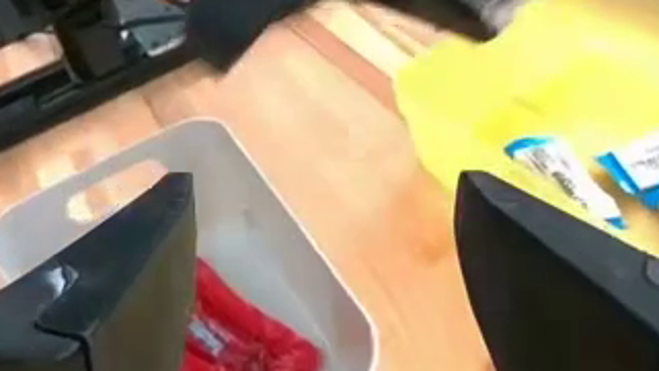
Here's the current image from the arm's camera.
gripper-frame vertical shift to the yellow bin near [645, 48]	7 centimeters down.
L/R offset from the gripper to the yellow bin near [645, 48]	23 centimeters to the right.
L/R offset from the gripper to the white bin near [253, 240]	3 centimeters to the left.
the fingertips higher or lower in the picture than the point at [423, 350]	Higher.
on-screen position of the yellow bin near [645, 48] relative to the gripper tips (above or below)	Above.
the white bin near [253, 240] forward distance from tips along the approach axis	24 centimeters.
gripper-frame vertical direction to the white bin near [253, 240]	Down.
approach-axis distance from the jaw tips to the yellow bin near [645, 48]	33 centimeters.
